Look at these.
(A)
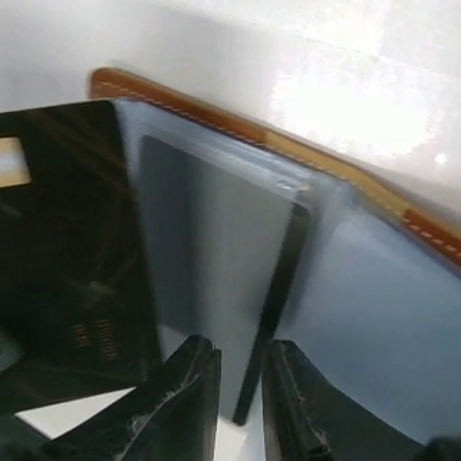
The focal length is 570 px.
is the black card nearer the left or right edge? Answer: Left.
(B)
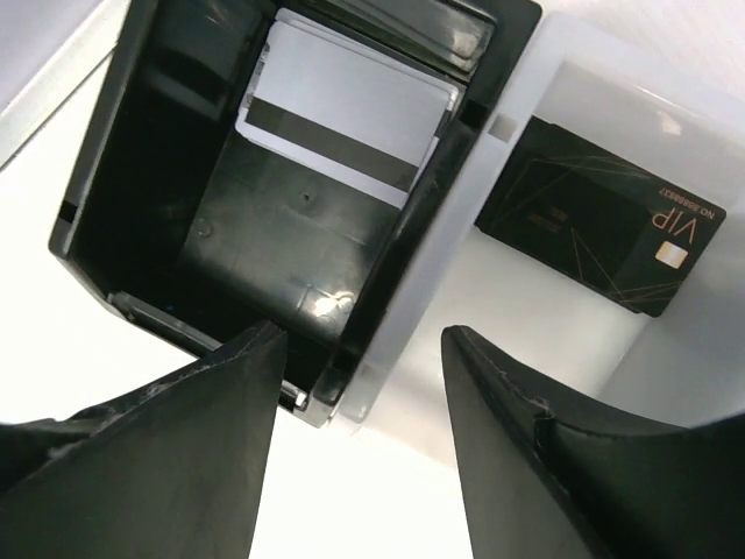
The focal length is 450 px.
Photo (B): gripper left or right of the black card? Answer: Left.
